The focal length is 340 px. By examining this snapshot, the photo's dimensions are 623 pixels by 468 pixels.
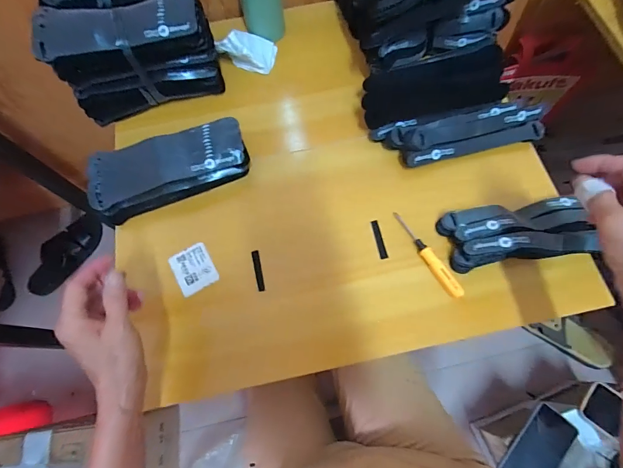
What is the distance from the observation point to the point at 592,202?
0.284 metres

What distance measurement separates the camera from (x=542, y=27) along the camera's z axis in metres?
0.743

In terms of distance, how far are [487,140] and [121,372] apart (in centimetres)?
51.5

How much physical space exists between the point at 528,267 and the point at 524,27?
0.635 m

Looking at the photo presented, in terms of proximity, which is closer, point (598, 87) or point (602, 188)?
point (602, 188)

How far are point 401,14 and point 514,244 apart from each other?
321 millimetres

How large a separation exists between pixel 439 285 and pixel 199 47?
445 mm

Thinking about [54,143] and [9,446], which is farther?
[54,143]

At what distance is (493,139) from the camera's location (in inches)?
18.66

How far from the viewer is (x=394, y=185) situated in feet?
1.542

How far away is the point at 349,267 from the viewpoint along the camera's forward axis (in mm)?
438

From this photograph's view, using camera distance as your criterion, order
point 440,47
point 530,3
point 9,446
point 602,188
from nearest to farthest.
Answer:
1. point 602,188
2. point 440,47
3. point 9,446
4. point 530,3

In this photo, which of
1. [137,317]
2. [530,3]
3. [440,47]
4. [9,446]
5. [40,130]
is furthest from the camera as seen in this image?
[40,130]

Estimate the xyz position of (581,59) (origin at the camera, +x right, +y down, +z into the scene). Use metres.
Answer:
(0.656, -0.423, 0.814)

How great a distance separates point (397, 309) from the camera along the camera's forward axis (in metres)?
0.415

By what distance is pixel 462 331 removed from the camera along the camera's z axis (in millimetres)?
386

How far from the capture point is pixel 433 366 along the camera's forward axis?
2.952 feet

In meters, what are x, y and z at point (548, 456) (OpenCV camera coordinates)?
(0.448, 0.420, 0.634)

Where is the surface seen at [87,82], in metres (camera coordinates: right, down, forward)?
(-0.309, -0.210, 0.464)

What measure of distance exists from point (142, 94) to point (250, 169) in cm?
19.8

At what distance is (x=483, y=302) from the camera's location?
0.391m

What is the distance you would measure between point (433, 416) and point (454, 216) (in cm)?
25.4
